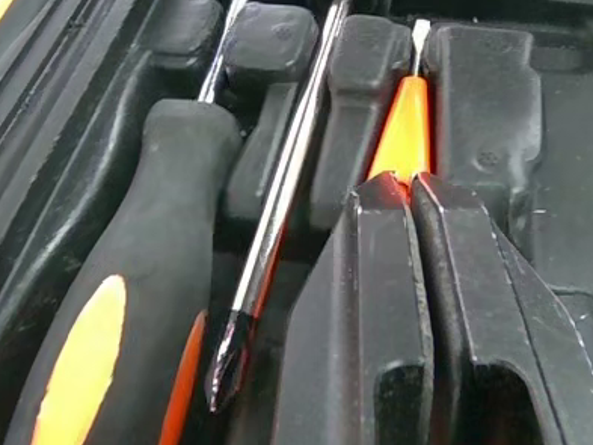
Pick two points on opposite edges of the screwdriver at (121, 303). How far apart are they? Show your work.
Real size ≈ 2.1 cm
Edge pixels: (72, 288), (203, 329)
Apparent size = √((203 - 72)² + (329 - 288)²) = 137 px
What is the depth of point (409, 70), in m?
0.125
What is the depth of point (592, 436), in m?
0.058
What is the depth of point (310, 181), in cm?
11.1
